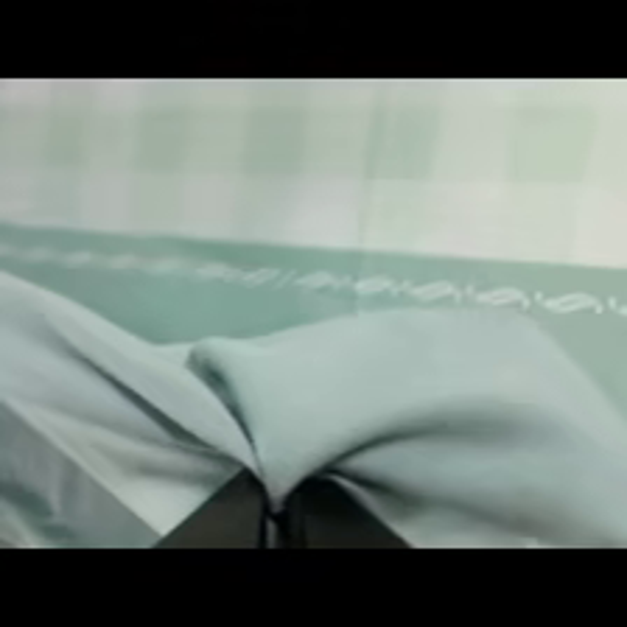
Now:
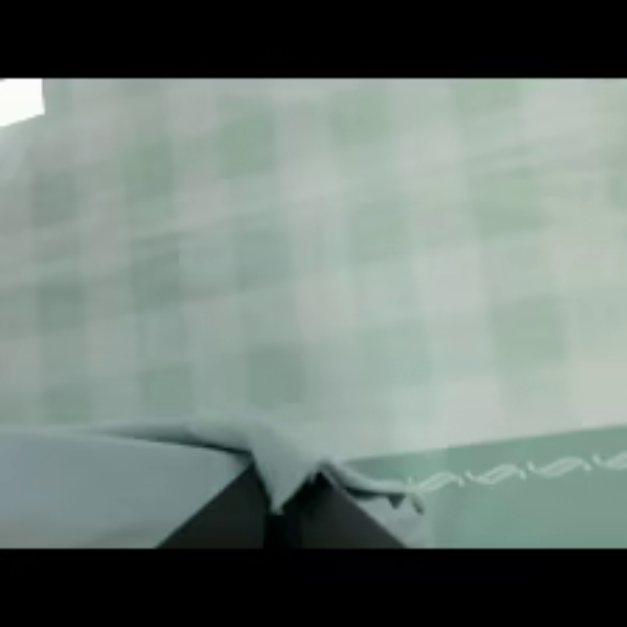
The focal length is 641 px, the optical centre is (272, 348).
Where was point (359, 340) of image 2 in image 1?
out of view
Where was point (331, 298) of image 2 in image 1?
out of view
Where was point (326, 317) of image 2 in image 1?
out of view
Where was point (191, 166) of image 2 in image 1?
out of view
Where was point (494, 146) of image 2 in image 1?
out of view
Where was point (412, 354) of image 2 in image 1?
out of view
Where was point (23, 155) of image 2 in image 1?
out of view
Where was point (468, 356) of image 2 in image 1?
out of view
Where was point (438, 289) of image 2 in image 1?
out of view
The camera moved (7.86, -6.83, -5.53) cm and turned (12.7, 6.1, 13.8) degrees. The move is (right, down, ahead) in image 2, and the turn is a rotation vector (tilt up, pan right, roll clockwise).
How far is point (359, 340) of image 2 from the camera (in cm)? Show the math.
Match in image 1: out of view, so can't triangulate
Depth ≈ 41.7 cm
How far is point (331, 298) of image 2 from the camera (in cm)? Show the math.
Match in image 1: out of view, so can't triangulate
Depth ≈ 42.3 cm
